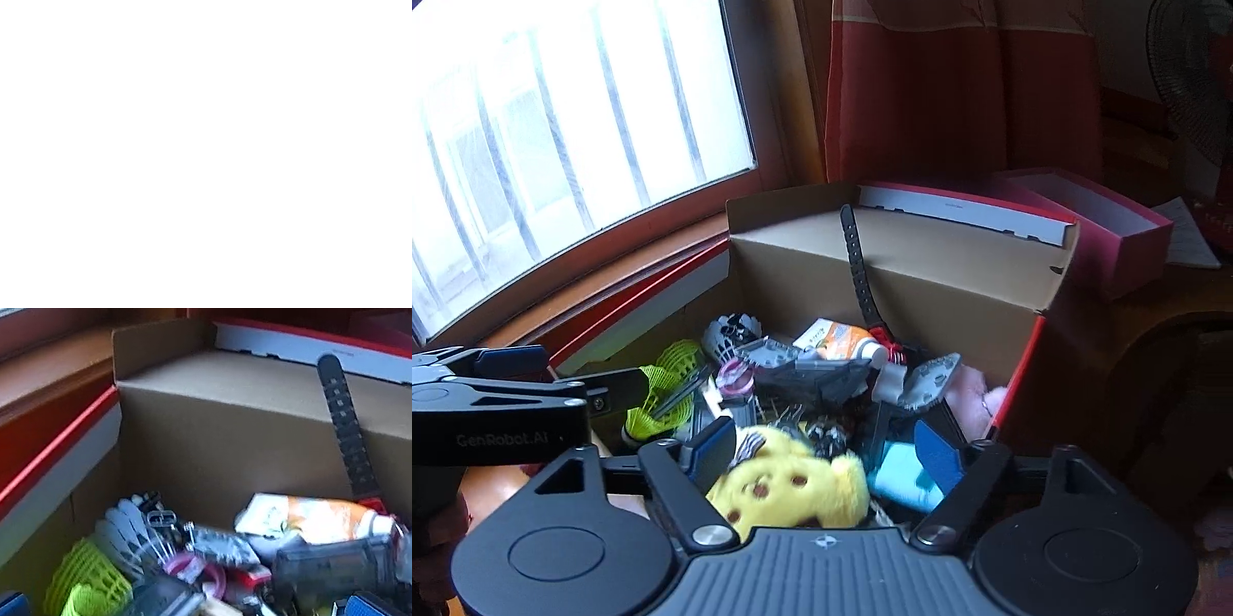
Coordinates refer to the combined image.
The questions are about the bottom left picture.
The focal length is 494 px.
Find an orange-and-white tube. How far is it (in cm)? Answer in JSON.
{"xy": [310, 518], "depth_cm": 34.8}
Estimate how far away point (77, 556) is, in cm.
30.9
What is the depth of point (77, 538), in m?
0.342
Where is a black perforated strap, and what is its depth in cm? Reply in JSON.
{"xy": [345, 429], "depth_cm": 32.7}
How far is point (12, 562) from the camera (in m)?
0.272
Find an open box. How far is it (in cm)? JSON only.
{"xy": [310, 437], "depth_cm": 34.4}
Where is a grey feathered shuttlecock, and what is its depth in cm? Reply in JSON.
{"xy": [123, 531], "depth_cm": 34.8}
